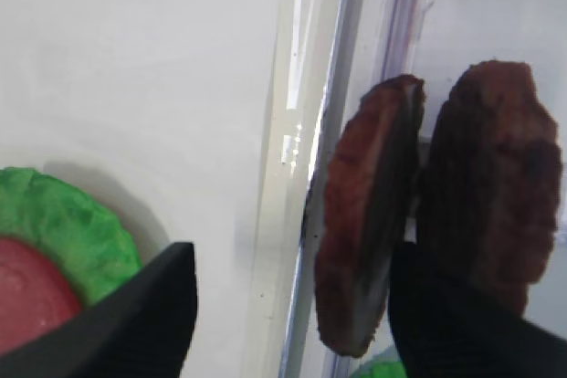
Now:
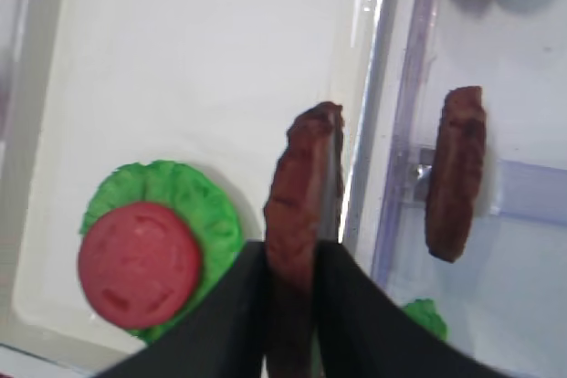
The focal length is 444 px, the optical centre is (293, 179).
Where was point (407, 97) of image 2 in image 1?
[390, 65]
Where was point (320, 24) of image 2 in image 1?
out of view
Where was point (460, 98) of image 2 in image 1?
[506, 90]
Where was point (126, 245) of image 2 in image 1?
out of view
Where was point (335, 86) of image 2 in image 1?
[282, 47]
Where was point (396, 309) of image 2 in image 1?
on the gripper
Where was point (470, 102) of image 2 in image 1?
[526, 101]
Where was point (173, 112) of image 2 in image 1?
[31, 87]
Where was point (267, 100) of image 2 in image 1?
[178, 69]
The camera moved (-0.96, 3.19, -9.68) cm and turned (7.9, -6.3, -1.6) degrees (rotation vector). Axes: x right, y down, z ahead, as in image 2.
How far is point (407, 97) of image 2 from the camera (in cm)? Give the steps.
Match in image 1: (390, 65)
Lens distortion: small
With the camera's turn undone = (390, 65) rotated by (-7.9, 6.3, 1.6) degrees = (442, 129)
Disparity in x = 442 - 407 = 35 px
Pixels from centre = 442 - 293 = 149 px
Depth = (focal length · move right - pixels from centre · move ahead) / disparity = (444 · (-0.96) - 149 · (-9.68)) / 35 = (-426.24 - (-1442.32)) / 35 = 1016.08 / 35 = 29.0 cm
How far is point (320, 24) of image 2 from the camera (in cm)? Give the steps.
Match in image 1: out of view, so can't triangulate
Depth ≈ 30.0 cm
